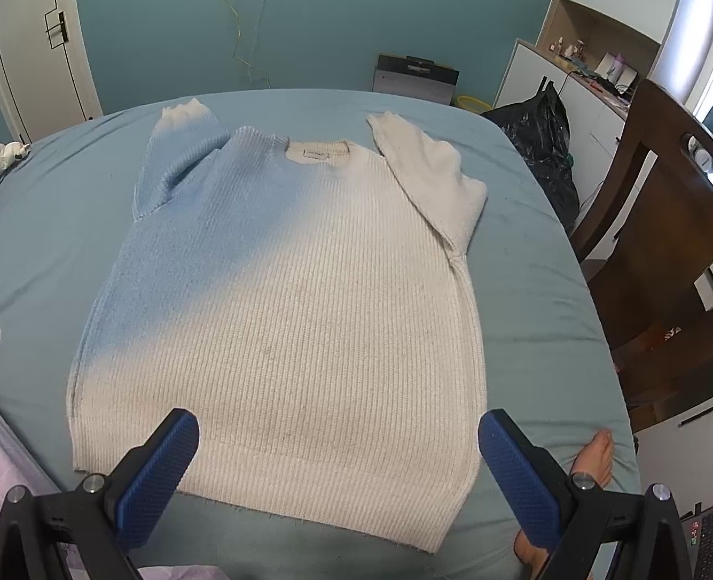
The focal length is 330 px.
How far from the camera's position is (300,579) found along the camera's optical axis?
0.770 ft

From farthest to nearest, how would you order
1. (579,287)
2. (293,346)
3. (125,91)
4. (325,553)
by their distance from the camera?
(125,91) → (579,287) → (293,346) → (325,553)

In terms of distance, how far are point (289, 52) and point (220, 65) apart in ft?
1.356

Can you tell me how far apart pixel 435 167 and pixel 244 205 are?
377 millimetres

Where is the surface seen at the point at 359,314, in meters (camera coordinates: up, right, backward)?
(-0.030, 0.004, -0.407)

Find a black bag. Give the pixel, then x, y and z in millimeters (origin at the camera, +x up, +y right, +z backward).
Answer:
(541, 136), at (598, 711, -1012)

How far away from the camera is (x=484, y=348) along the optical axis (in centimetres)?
41.5

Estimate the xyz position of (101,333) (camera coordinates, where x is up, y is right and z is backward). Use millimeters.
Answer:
(-49, -325, -322)

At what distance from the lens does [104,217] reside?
45.0 cm

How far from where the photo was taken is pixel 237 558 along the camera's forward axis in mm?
235

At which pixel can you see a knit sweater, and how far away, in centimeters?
(295, 302), 39.8 centimeters

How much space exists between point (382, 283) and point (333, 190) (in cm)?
19.6

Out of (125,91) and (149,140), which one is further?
(125,91)

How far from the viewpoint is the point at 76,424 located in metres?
0.252

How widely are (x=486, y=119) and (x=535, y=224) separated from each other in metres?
0.487

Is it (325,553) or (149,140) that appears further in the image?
(149,140)

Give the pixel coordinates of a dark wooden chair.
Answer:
(669, 232)

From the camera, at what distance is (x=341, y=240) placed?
468 mm

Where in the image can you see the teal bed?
(44, 232)

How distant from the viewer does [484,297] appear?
46.4cm

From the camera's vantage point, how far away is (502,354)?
1.360 feet
